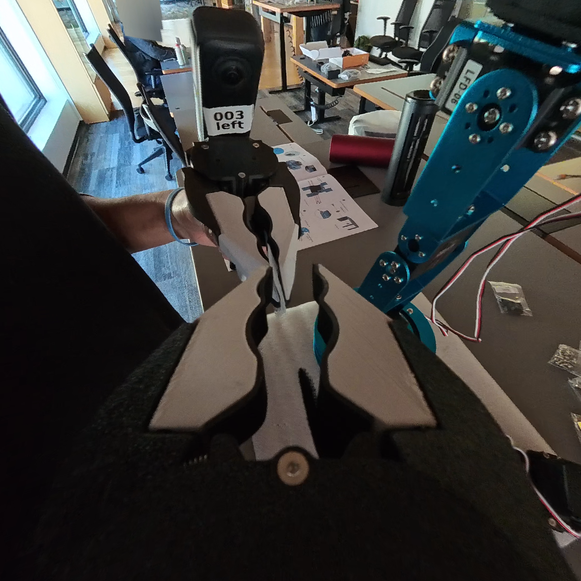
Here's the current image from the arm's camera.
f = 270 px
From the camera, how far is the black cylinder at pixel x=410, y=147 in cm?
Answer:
46.3 cm
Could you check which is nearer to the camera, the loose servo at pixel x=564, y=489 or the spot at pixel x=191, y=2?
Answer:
the loose servo at pixel x=564, y=489
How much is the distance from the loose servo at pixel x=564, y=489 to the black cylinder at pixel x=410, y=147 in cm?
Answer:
47.6 cm
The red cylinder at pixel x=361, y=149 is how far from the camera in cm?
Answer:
61.8 cm
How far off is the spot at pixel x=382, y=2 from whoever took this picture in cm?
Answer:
502.8 cm
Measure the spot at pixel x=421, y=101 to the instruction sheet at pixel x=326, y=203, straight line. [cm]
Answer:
21.9 cm
